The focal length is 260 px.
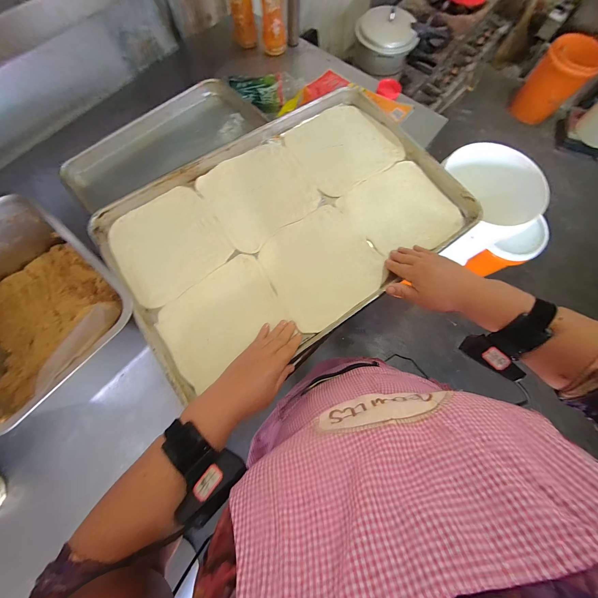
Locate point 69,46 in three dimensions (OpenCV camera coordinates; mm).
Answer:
(-577, -634, 641)

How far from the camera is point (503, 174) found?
729mm

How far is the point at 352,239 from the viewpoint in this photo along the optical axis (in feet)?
1.549

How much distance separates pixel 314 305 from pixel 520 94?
8.534ft

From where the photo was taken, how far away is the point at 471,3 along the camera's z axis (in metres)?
1.460

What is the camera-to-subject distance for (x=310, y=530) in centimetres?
17.6

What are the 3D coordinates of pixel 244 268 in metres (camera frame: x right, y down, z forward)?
(-0.094, -0.053, 0.445)

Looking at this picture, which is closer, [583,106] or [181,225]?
[181,225]

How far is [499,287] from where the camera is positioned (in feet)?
1.093

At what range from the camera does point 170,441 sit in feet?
0.915

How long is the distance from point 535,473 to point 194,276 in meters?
0.459

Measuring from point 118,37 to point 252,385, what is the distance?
1.010 meters

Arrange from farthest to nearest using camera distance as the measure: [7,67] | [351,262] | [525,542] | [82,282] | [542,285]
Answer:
[542,285], [7,67], [82,282], [351,262], [525,542]

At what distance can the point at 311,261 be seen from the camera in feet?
1.520

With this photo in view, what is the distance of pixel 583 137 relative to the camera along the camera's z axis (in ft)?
5.502

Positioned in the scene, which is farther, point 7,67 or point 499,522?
point 7,67

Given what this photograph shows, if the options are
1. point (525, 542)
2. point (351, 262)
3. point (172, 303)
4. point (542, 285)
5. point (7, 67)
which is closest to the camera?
point (525, 542)

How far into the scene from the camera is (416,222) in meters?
0.491

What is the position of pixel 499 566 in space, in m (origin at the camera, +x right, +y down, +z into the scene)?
(0.104, 0.139, 0.133)

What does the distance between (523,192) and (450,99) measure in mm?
1492

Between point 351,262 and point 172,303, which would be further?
point 351,262

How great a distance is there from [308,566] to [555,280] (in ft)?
6.888

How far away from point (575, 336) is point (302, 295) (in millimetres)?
339
